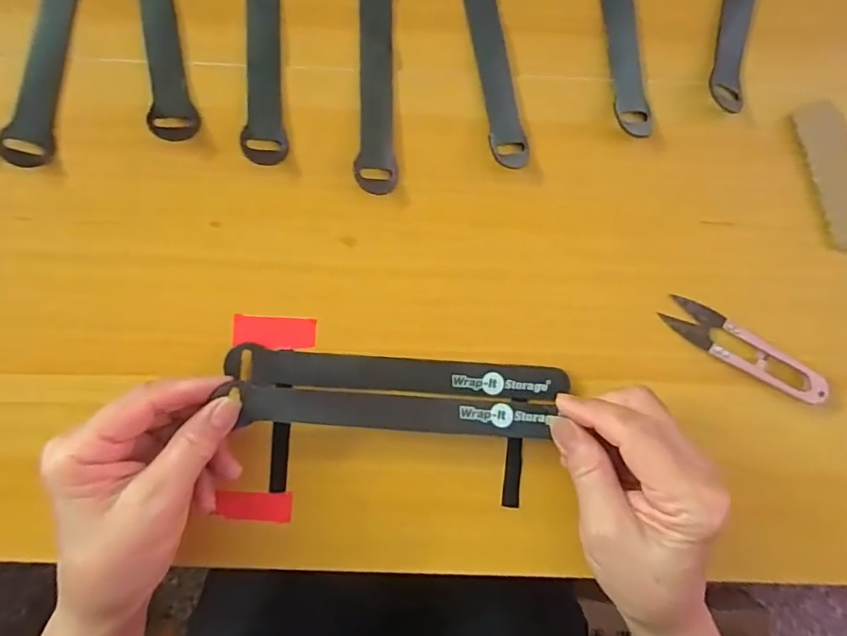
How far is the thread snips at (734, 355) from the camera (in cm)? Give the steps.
Opposite edges: (669, 299), (830, 395)
Actual size: about 10.9 cm
Apparent size = sqrt((830 - 669)^2 + (395 - 299)^2) = 187 px
Focal length: about 530 px
Depth = focal length * actual size / apparent size = 530 * 10.9 / 187 = 30.9 cm
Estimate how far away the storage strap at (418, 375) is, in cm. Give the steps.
Opposite edges: (224, 362), (570, 390)
Actual size: about 20.3 cm
Apparent size = sqrt((570 - 224)^2 + (390 - 362)^2) = 347 px
Depth = focal length * actual size / apparent size = 530 * 20.3 / 347 = 31.0 cm
